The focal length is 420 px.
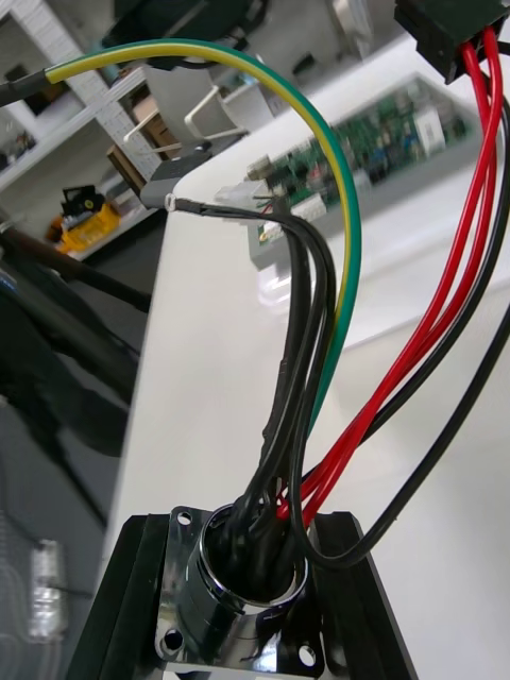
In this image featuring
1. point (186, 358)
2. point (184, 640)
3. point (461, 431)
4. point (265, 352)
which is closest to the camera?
point (184, 640)

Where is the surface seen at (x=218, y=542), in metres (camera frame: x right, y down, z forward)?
(-0.007, 0.045, 0.091)

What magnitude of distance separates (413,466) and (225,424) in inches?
7.76

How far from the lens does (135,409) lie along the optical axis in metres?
0.54

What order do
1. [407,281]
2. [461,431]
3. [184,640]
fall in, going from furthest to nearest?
[407,281] → [461,431] → [184,640]

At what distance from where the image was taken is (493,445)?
29.0 cm

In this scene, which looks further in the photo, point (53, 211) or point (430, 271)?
point (53, 211)

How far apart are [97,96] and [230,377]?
2329mm

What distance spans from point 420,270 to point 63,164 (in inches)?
108.55

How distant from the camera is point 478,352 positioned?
1.114ft

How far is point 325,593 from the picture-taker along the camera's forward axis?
8.7 centimetres

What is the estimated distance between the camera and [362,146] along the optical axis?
1.126ft

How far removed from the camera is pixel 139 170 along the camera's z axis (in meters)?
2.26

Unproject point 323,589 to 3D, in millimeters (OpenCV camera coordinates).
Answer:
(15, 53, 87)

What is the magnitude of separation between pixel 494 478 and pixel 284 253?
0.721 feet

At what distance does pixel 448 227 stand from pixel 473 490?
0.19 m

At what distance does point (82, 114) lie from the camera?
224.3 cm

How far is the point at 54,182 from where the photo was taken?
2620 mm

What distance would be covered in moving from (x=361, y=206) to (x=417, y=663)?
295 mm

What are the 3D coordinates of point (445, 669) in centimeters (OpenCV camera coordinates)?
(11.0, 18.7, 23.3)

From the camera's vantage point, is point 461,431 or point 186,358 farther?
point 186,358

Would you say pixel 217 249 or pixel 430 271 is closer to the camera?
pixel 430 271

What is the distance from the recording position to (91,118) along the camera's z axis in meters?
2.30
